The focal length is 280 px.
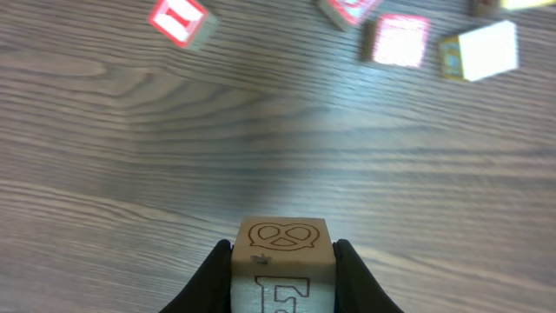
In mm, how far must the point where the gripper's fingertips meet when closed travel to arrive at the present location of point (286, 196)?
155

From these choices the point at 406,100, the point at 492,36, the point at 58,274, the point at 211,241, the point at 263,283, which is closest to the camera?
the point at 263,283

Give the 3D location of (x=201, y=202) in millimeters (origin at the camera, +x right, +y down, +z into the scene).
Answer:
(-70, 41, 257)

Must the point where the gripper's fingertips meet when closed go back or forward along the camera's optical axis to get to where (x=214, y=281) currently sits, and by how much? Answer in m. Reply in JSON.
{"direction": "back", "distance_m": 0.028}

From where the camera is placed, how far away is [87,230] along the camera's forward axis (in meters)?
0.274

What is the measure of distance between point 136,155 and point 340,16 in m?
0.199

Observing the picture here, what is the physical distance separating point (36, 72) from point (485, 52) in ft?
1.105

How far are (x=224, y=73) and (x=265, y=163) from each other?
3.14 inches

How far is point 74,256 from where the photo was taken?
0.284 meters

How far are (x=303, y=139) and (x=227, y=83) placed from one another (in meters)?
0.076

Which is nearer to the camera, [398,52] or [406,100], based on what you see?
[398,52]

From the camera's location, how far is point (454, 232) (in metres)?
0.251

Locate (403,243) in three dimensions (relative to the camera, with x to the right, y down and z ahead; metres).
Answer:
(0.114, 0.079, 0.257)

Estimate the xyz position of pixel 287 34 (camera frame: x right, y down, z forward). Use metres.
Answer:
(0.006, -0.092, 0.211)

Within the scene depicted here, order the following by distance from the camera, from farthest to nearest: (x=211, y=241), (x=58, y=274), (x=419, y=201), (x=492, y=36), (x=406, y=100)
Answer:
(x=58, y=274), (x=211, y=241), (x=419, y=201), (x=406, y=100), (x=492, y=36)

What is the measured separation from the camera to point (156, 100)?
0.231 meters

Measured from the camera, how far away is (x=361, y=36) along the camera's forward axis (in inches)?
8.20

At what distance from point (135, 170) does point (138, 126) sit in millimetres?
41

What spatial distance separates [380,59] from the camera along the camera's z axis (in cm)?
18.3

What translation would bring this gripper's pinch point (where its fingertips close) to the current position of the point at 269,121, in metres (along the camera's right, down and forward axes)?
(-0.007, -0.063, 0.136)

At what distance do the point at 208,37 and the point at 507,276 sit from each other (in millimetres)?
339

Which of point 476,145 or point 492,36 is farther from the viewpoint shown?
point 476,145

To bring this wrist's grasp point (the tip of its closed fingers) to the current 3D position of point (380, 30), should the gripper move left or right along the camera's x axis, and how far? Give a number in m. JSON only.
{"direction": "right", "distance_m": 0.065}

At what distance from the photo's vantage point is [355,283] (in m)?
0.065

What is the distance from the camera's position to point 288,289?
80mm

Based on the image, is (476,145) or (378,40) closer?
(378,40)

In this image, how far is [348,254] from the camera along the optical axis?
3.18 inches
